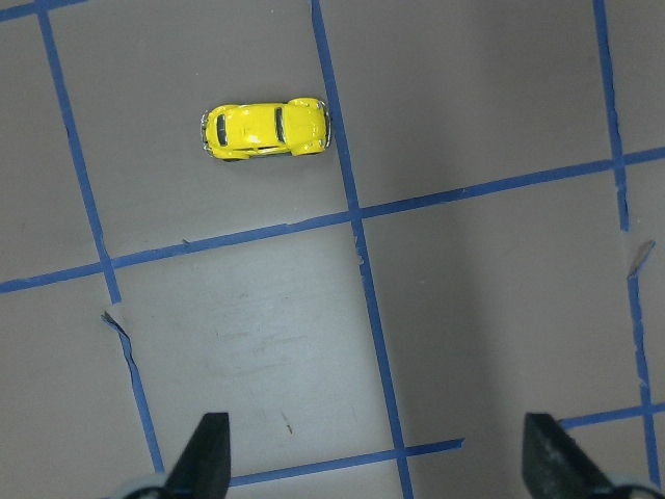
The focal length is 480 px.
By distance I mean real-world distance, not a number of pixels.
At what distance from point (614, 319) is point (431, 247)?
18.6 cm

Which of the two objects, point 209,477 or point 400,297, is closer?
point 209,477

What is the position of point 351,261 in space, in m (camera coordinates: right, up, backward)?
(0.014, -0.012, -0.452)

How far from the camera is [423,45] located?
0.424 meters

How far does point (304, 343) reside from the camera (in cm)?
46.4

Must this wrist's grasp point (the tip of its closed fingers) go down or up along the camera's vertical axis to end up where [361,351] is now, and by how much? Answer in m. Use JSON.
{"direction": "down", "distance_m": 0.041}

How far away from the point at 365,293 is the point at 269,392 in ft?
0.448

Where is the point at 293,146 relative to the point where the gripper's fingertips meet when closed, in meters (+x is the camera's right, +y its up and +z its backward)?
(-0.050, 0.147, -0.255)

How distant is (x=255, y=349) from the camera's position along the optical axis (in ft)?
1.531

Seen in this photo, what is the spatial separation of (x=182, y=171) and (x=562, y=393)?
1.375ft

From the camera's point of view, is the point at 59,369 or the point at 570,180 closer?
the point at 570,180

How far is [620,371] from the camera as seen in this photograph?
45.9 cm

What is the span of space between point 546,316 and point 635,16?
0.276 m

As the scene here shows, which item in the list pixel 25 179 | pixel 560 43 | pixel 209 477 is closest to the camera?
pixel 209 477

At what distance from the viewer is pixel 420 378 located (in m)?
0.466

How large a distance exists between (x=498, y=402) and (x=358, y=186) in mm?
249

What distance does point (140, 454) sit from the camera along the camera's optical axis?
19.10 inches

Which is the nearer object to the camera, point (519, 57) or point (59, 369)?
point (519, 57)

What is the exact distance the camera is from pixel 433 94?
0.429 meters

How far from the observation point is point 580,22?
1.369ft

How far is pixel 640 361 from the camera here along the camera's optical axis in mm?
457

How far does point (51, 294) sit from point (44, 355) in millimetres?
62

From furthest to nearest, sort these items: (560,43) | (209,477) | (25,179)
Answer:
(25,179), (560,43), (209,477)

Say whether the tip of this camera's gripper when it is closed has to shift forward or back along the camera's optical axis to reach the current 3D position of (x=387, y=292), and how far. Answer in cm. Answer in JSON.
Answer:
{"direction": "forward", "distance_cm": 29.5}

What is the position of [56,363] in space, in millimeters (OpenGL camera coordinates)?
(-278, -113, -474)

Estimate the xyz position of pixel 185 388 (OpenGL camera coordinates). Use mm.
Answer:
(-150, -138, -474)

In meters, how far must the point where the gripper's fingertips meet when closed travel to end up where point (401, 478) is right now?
0.367
